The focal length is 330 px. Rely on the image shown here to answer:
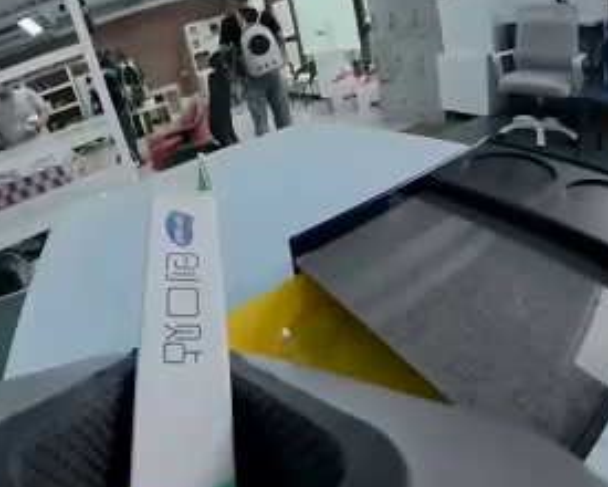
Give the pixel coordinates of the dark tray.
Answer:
(511,284)

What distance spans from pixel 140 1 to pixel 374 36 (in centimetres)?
324.7

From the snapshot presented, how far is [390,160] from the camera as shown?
575 millimetres

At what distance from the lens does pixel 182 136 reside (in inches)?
98.17

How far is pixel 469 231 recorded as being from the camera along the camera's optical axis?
0.866ft

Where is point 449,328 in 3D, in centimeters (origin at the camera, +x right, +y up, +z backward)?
(8.3, -4.8, -19.5)

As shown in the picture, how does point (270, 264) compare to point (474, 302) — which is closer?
point (474, 302)

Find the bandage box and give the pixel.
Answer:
(184, 350)

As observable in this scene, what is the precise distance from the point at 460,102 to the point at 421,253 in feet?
10.72

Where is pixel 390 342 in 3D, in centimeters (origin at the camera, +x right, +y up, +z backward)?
(4.9, -5.4, -19.4)

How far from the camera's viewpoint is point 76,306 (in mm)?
329

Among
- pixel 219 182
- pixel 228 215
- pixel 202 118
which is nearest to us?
pixel 228 215

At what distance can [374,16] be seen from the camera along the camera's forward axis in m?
3.18

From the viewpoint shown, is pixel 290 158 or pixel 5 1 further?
pixel 5 1

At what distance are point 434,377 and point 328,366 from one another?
0.325ft

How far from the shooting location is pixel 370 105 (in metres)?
4.07

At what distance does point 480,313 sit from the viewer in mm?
200

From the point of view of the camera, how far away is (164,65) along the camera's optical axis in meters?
4.04

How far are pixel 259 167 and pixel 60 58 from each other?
4.250 feet
